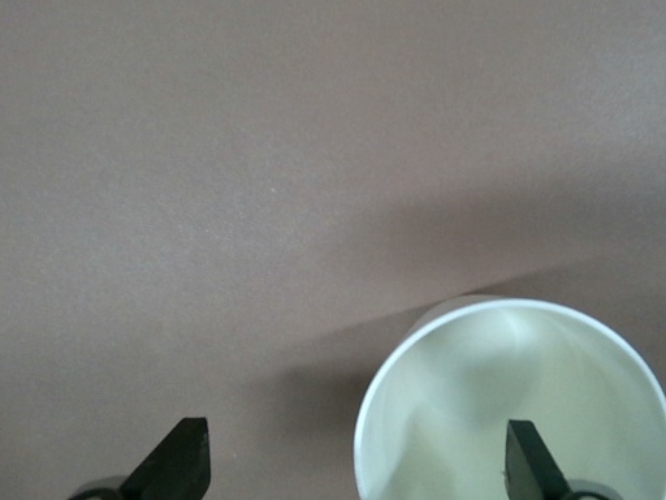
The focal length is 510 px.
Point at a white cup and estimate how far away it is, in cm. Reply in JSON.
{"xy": [481, 362], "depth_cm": 19.9}
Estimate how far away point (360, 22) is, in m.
0.197
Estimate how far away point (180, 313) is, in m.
0.206
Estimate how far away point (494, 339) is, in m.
0.198
